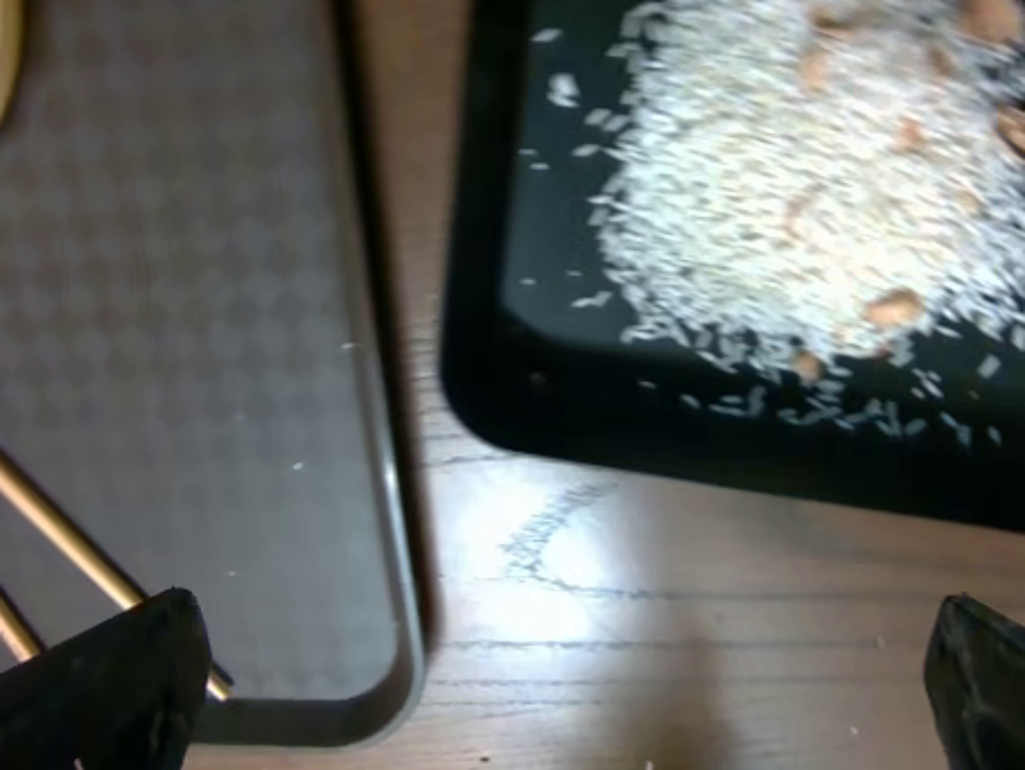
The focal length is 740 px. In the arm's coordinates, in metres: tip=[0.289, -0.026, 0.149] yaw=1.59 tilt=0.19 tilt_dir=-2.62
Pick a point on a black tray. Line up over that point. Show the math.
Black tray: at (561, 394)
Where the gripper would land: (603, 368)
Offset right in the image ≈ -0.015 m
Offset up in the image ≈ -0.010 m
Image right, in the arm's axes = (cos(yaw), sin(yaw)) = (cos(1.59), sin(1.59)) = (-0.019, 1.000)
Image up, in the arm's axes = (-sin(yaw), cos(yaw)) = (-1.000, -0.019)
Move = offset right * image right + offset up * image up = -0.015 * (-0.019, 1.000) + (-0.010) * (-1.000, -0.019) = (0.010, -0.015) m
Goal = tip + move = (0.289, -0.026) + (0.010, -0.015) = (0.299, -0.041) m
Length of the move = sqrt(0.010^2 + (-0.015)^2) = 0.018 m
Lined up already (within 0.02 m)? 0.018 < 0.02, so yes
